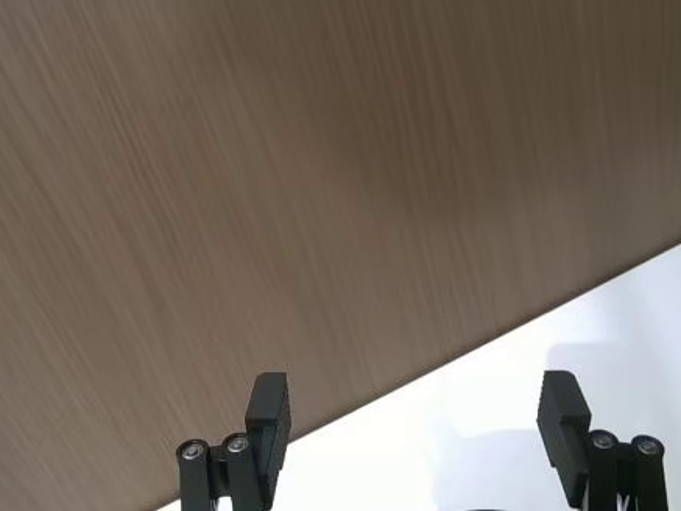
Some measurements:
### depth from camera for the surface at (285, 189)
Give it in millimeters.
370 mm.

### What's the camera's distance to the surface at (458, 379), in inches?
16.6 in.

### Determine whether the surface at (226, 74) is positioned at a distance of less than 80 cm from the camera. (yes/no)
Yes.

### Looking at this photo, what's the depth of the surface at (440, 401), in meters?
0.408 m.

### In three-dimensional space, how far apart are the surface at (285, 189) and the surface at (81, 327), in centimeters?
13.8 cm.

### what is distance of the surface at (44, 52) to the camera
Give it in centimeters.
31.0 cm.

